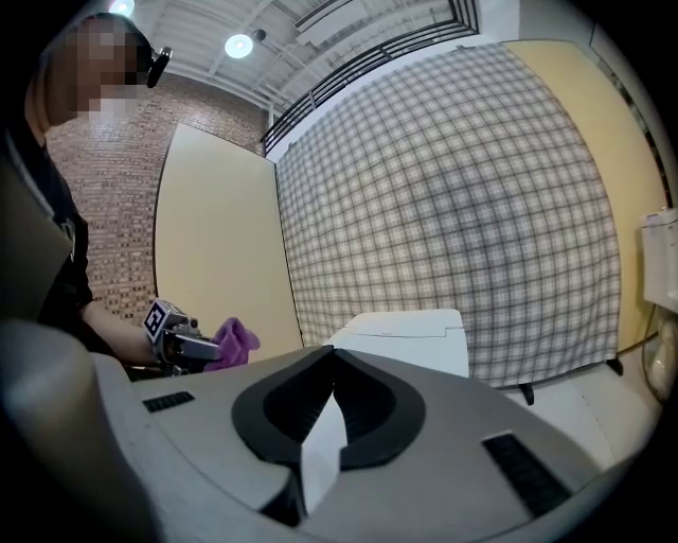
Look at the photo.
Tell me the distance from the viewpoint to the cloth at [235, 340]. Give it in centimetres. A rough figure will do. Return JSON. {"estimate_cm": 24}
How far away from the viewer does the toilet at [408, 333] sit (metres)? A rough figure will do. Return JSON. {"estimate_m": 0.42}
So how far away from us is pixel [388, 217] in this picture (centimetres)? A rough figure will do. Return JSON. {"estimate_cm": 70}
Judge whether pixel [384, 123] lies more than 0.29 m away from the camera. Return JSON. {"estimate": true}
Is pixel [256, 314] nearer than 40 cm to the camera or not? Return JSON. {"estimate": false}
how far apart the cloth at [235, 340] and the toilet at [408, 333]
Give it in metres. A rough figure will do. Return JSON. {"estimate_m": 0.43}
